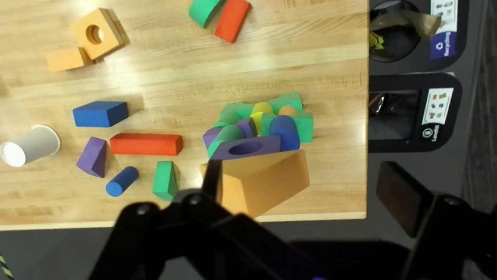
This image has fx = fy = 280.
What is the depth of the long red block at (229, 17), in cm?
49.9
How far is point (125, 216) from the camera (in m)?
0.101
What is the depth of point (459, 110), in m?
1.126
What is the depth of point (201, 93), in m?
0.606
